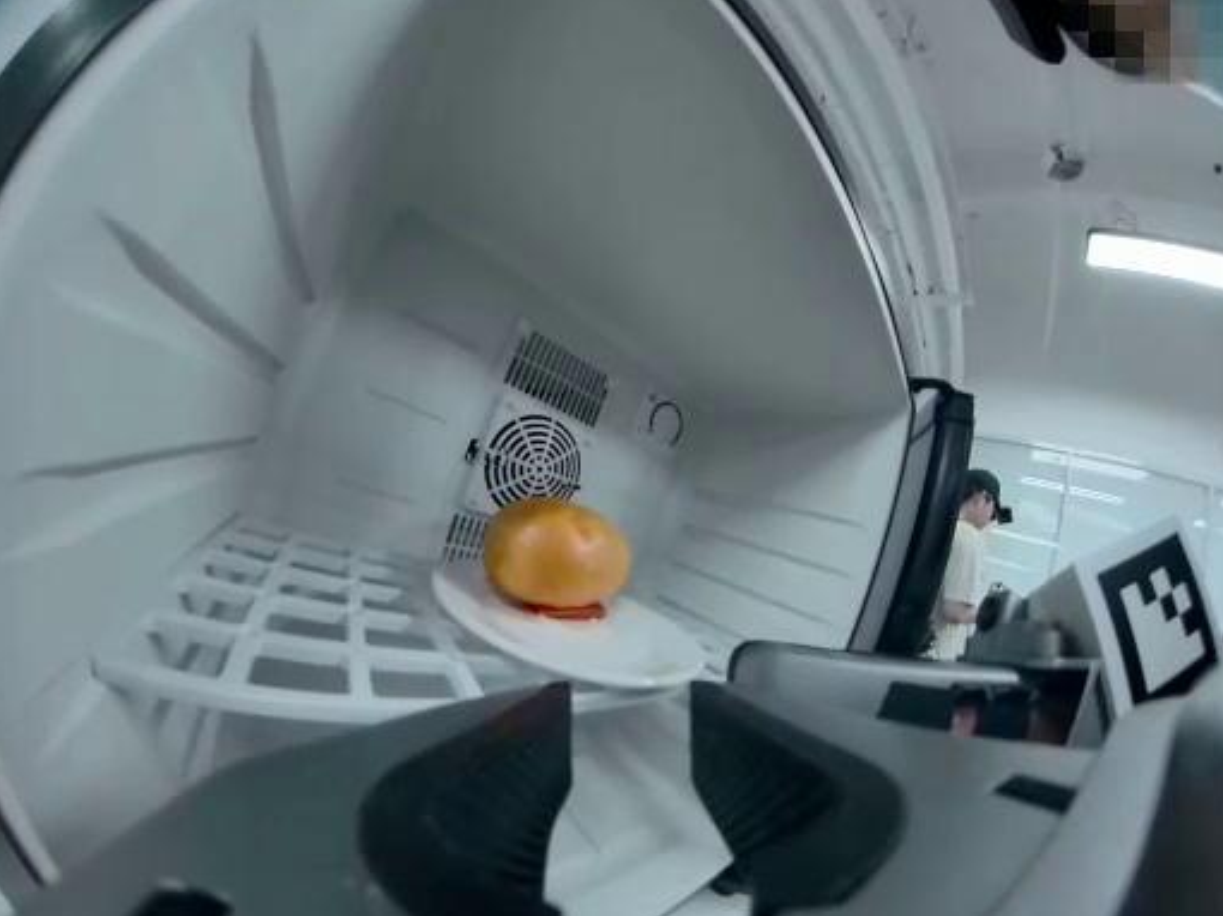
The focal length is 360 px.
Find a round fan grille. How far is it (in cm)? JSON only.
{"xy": [533, 454], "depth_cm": 26.8}
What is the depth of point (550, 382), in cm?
26.8
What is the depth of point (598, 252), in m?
0.197
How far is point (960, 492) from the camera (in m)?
0.230
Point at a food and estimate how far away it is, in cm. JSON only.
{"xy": [550, 552], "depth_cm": 16.8}
